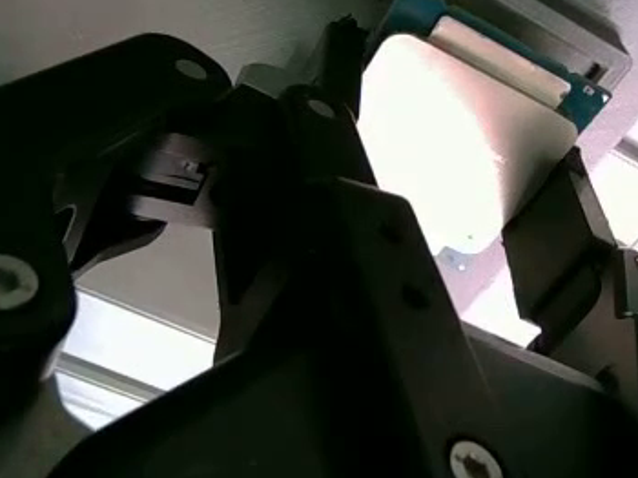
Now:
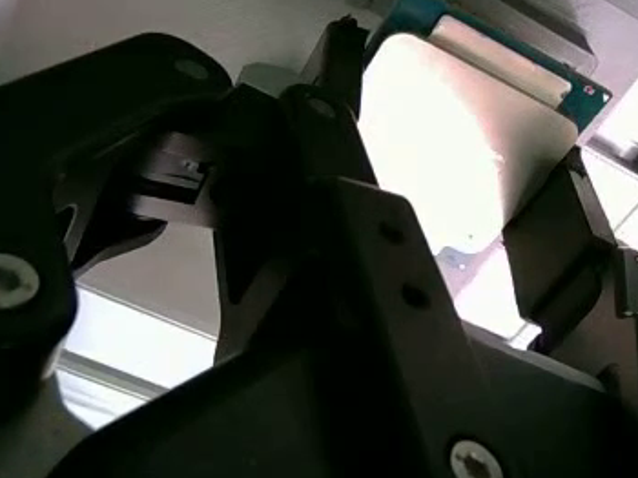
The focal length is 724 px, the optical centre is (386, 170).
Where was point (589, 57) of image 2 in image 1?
[623, 56]
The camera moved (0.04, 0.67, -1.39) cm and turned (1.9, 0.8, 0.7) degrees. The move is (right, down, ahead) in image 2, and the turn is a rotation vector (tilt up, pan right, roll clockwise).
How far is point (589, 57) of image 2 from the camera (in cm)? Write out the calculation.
In image 1: (623, 56)
Lens distortion: small
Corrected for the turn = (623, 56) rotated by (-1.9, -0.8, -0.7) degrees = (610, 78)
Disparity in x = 610 - 589 = 21 px
Pixels from centre = 610 - 386 = 224 px
Depth = (focal length * move right - pixels from centre * move ahead) / disparity = (724 * 0.04 - 224 * (-1.39)) / 21 = (28.96 - (-311.36)) / 21 = 340.32 / 21 = 16.2 cm
